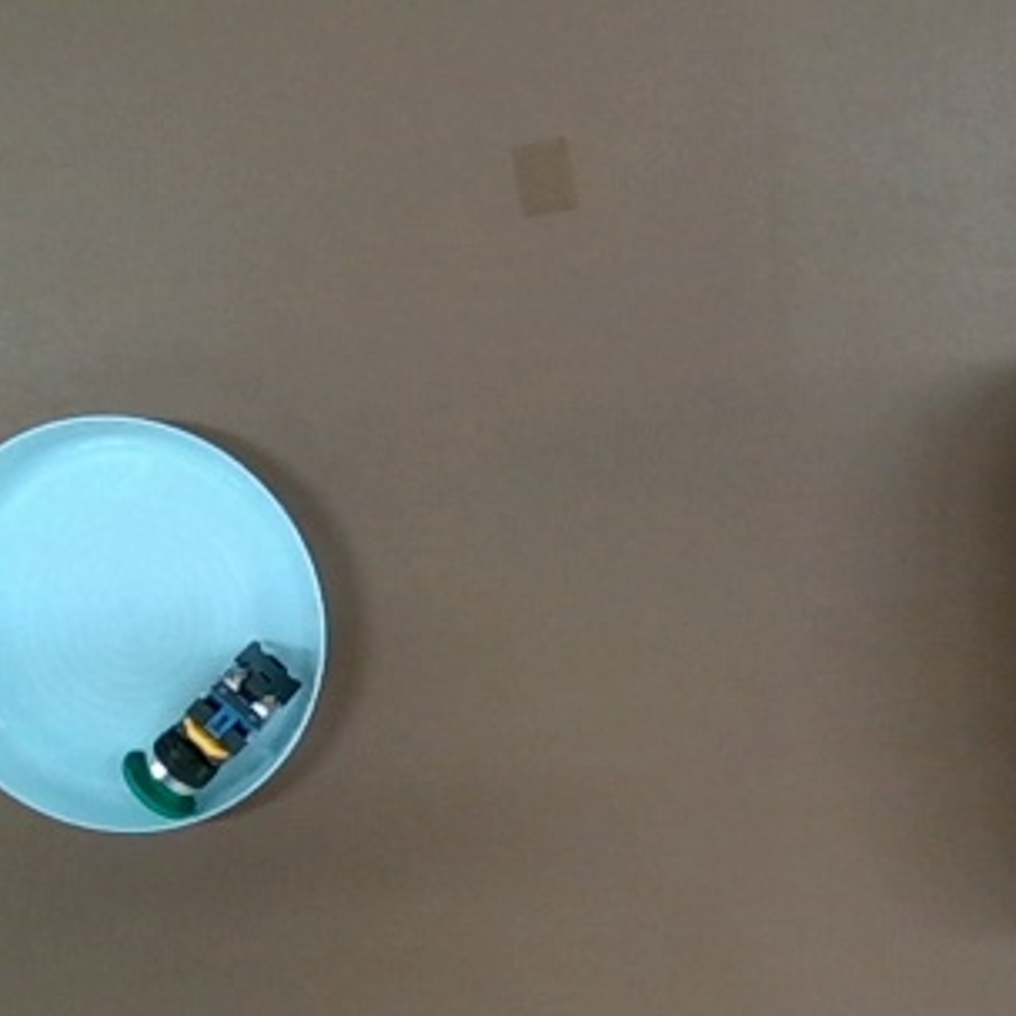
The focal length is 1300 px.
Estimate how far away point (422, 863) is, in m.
0.591
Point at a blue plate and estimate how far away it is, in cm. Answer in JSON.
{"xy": [105, 559], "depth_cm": 57.4}
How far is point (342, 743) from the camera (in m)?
0.585
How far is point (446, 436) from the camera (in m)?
0.561
